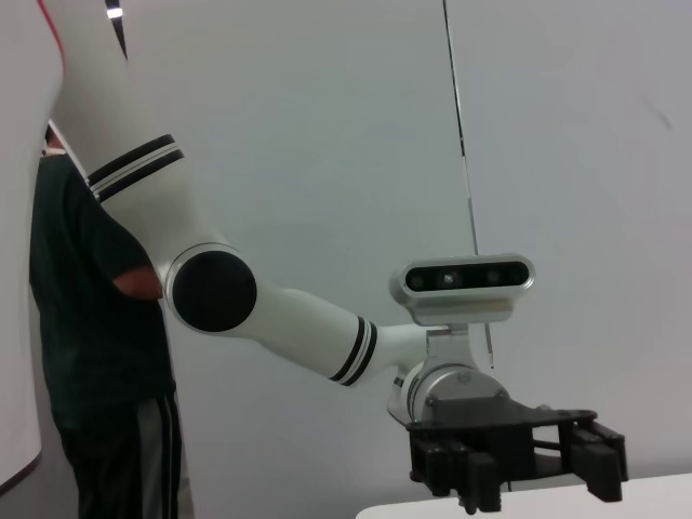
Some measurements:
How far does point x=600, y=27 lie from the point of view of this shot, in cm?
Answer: about 77 cm
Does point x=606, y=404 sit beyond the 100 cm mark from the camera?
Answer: no
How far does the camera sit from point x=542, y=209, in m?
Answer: about 0.77 m
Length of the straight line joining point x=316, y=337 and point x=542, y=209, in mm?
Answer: about 411 mm
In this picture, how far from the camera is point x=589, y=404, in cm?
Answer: about 77 cm
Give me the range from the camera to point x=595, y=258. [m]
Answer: about 0.77 m
